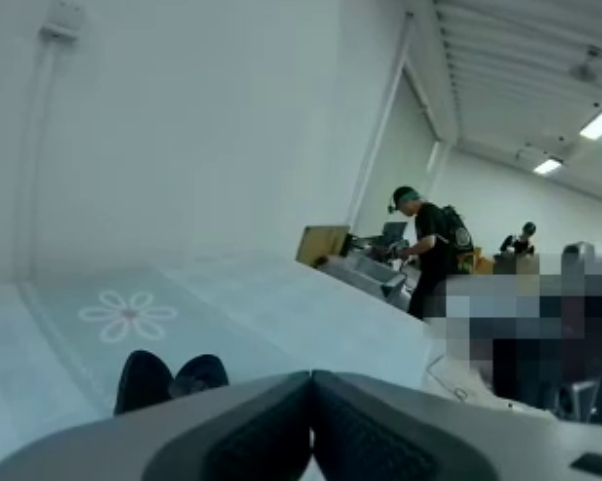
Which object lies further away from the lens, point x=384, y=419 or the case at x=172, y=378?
case at x=172, y=378
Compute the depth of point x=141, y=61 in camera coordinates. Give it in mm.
634
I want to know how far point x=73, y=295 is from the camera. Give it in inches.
16.8
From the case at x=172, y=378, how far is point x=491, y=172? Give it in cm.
534.2
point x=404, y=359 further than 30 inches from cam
no
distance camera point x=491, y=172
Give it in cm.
429.4
